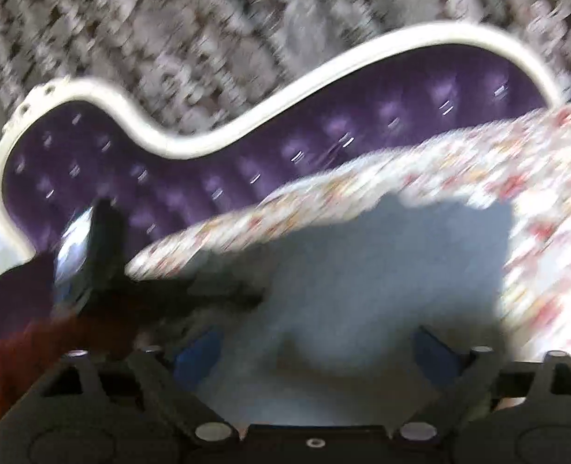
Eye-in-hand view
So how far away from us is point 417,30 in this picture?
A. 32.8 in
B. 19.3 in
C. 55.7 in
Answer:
B
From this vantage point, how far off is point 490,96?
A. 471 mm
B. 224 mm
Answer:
A
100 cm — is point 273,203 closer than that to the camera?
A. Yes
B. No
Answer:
A
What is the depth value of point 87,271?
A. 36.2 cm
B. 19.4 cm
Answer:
B
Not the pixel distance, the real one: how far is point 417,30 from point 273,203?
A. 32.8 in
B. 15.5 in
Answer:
B
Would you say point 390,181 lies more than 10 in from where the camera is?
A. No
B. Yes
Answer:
B
